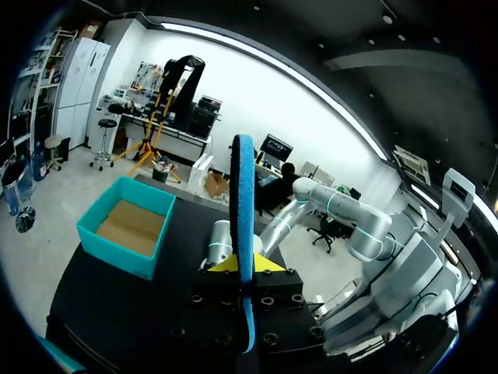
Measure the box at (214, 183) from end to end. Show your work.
Real size ≈ 37.9 cm
Edges: (205, 190), (223, 178)
Apparent size = √((223 − 205)² + (190 − 178)²) = 22 px
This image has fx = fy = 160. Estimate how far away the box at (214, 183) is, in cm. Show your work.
Depth = focal length × real size / apparent size = 160 × 37.9 / 22 = 275.6 cm
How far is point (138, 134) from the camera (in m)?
2.583
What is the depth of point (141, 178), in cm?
88.4
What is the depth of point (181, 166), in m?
3.052
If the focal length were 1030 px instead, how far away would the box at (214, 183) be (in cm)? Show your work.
Depth = focal length × real size / apparent size = 1030 × 37.9 / 22 = 1774.4 cm
